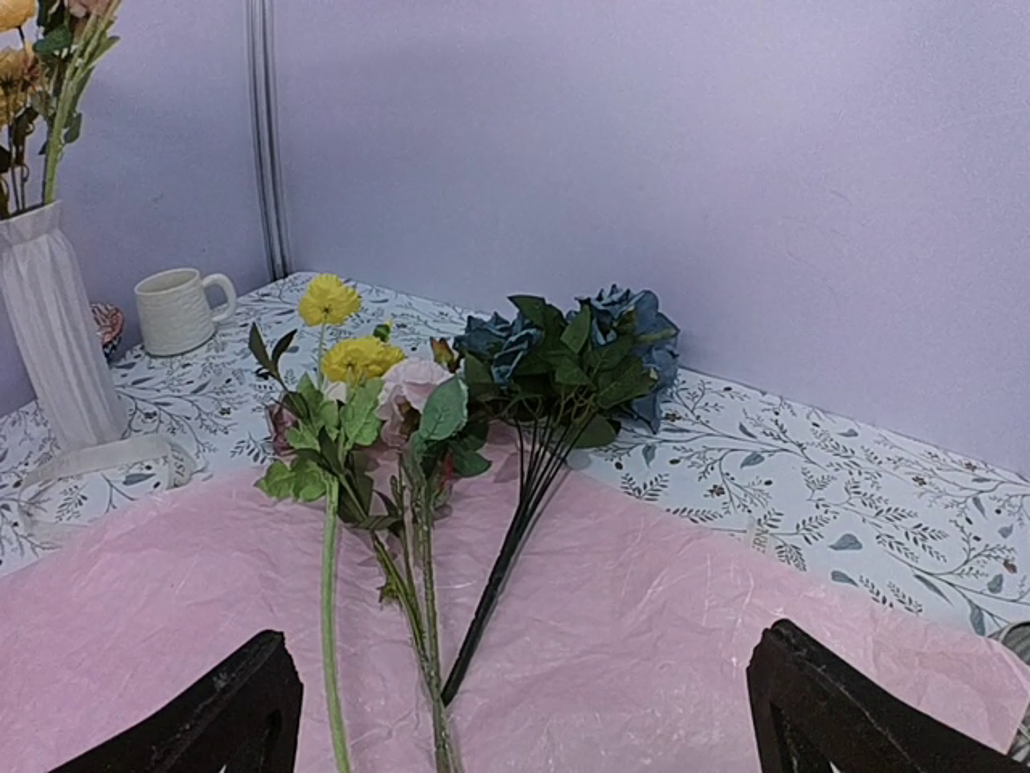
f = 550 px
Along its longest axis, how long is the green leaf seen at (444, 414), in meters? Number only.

0.050

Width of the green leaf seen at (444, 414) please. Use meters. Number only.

0.033

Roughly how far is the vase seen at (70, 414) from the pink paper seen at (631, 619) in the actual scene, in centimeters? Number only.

50.4

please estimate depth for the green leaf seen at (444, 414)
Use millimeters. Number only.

410

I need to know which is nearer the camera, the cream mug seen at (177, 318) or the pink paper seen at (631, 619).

pink paper

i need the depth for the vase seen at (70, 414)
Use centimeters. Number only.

39.0

